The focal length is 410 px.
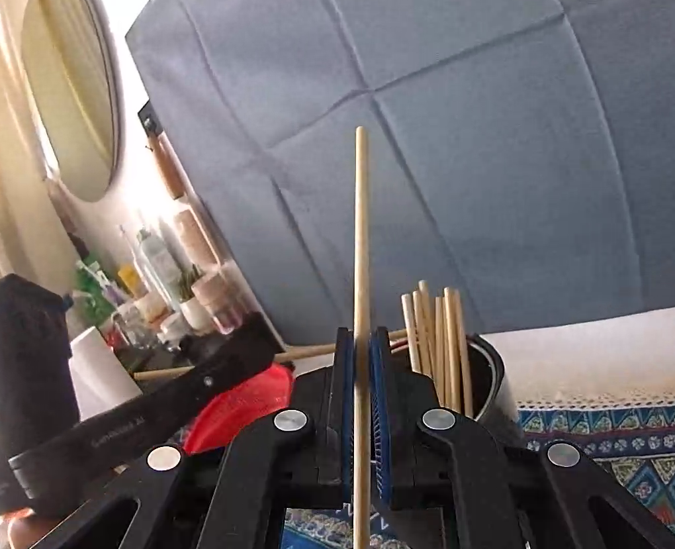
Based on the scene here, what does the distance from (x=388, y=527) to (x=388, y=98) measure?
40.3 cm

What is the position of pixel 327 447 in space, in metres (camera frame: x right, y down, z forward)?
(-0.002, 0.035, 0.077)

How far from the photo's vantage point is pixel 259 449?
2.83 inches

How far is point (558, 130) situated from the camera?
0.302 m

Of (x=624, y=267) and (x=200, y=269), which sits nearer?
(x=624, y=267)

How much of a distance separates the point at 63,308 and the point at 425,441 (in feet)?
0.813

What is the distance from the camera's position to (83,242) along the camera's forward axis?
107.9 cm

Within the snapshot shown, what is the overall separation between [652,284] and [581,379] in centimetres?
12.2

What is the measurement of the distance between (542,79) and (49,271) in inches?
47.14

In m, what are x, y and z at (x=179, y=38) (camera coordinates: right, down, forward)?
(-0.233, -0.333, 0.483)

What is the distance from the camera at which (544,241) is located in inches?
14.46

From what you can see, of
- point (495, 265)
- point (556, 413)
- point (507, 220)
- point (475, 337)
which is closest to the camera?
point (475, 337)

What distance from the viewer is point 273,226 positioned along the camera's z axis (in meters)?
0.580

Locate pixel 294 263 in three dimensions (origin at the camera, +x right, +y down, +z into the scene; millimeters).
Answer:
(-64, -15, 599)

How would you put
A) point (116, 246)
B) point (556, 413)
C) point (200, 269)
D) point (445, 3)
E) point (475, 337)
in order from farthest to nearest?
point (116, 246)
point (200, 269)
point (556, 413)
point (445, 3)
point (475, 337)

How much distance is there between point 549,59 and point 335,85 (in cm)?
22.2

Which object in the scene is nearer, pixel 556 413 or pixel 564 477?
pixel 564 477

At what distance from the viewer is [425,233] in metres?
0.442

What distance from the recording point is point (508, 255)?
40.0 cm

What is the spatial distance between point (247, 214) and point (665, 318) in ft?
1.867

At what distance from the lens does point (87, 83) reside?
2.135 ft

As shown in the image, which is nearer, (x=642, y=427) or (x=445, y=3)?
(x=642, y=427)

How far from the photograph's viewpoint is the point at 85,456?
13.2 cm
